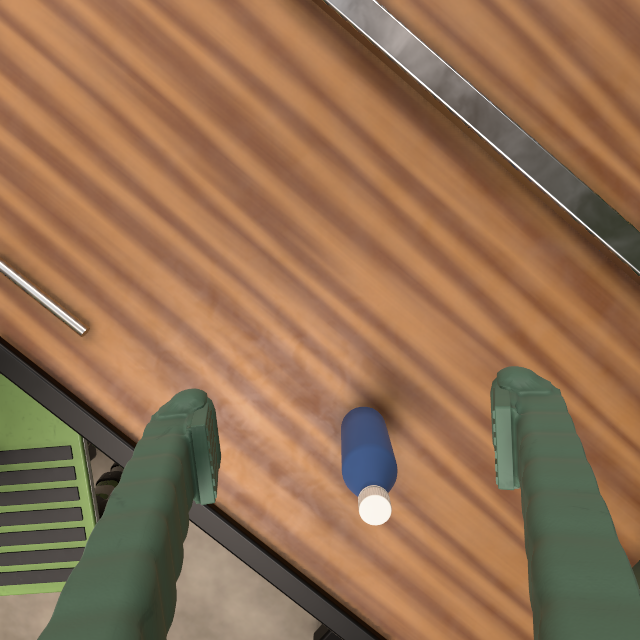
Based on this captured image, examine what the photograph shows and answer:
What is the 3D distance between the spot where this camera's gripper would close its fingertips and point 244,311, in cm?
45.2

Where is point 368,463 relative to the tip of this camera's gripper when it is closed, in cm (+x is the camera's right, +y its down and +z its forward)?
(3.5, 9.9, 28.4)

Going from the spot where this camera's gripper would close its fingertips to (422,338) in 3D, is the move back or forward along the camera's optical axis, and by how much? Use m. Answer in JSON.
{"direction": "forward", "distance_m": 0.430}

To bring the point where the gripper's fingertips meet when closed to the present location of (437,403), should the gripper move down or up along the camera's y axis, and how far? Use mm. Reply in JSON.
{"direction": "down", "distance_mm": 64}

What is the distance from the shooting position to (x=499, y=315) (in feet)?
2.14

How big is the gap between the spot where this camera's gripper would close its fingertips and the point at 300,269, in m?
0.44

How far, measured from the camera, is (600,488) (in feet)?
2.22

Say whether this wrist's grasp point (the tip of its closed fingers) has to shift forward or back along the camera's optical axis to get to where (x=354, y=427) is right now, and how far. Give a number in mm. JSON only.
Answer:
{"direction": "forward", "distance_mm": 372}

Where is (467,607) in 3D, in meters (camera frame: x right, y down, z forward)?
(0.206, 0.401, 0.707)

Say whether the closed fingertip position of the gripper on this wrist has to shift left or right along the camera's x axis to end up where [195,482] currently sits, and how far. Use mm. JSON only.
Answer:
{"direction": "left", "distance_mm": 62}

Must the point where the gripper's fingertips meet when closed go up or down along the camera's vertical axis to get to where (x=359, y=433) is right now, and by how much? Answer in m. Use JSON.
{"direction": "down", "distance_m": 0.083}

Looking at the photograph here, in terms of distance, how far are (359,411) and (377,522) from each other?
0.660 ft

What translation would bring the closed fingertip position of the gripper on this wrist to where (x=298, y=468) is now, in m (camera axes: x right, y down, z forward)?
(-0.043, 0.156, 0.460)

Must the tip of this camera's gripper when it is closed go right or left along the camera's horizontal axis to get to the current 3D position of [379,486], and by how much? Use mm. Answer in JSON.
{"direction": "right", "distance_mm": 42}

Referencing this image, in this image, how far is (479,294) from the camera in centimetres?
64.8

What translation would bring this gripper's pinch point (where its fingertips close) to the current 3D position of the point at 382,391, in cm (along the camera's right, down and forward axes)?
(6.8, 4.8, 44.1)

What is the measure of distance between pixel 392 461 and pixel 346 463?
0.05m

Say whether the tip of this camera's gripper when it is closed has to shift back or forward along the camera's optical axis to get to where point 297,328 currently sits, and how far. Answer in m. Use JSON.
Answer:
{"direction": "forward", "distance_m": 0.434}

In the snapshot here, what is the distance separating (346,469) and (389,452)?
49 mm

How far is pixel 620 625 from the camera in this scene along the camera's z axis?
0.08 metres
